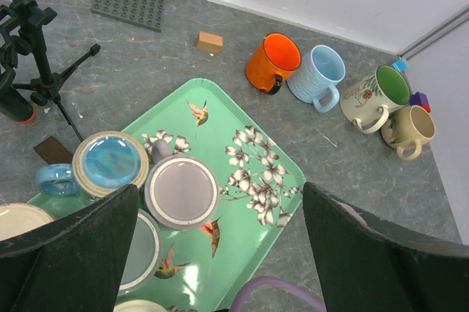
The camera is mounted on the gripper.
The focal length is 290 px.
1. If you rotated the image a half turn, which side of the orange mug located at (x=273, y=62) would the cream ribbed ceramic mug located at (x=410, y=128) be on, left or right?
left
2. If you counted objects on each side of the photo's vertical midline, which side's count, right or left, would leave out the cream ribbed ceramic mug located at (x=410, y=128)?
left
